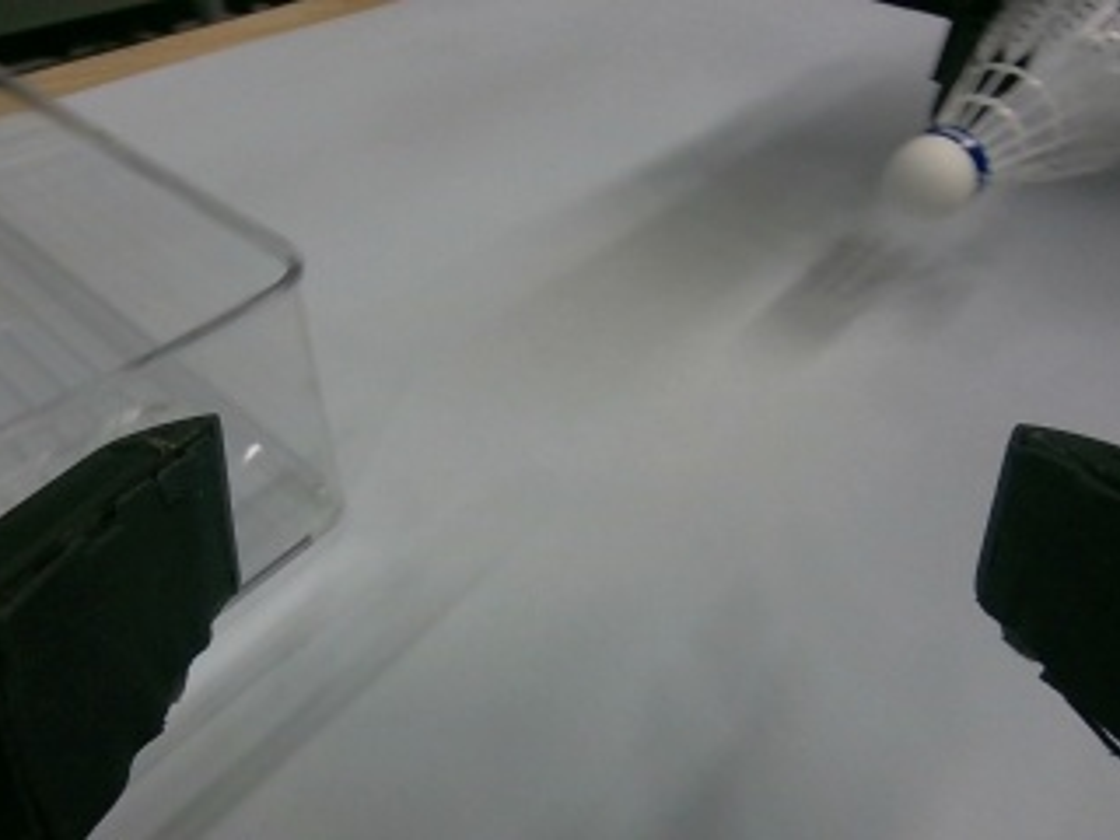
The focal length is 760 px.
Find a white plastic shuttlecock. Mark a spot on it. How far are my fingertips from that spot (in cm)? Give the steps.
Where the fingertips would meet: at (604, 464), depth ≈ 11.2 cm
White plastic shuttlecock: at (1051, 99), depth ≈ 22.3 cm
Forward = object depth - fingertip depth = 22.3 - 11.2 = 11.1 cm
Right of the fingertips ≈ 14.4 cm
Down from the fingertips ≈ -10.2 cm
Distance = sqrt(forward^2 + right^2 + down^2) = sqrt(11.1^2 + 14.4^2 + (-10.2)^2) = 20.8 cm
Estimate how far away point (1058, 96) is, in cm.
22.3
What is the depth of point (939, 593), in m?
0.19
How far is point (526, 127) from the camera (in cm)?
36.5
